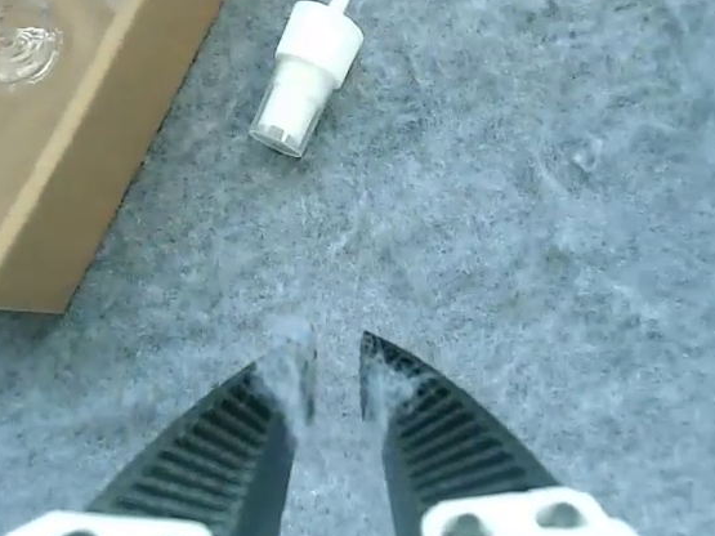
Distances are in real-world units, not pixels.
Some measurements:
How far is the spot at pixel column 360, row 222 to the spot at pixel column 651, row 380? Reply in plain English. Best guess: 94 mm.
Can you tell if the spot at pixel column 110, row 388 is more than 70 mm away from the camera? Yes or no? yes
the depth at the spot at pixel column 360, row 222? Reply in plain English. Approximately 179 mm.
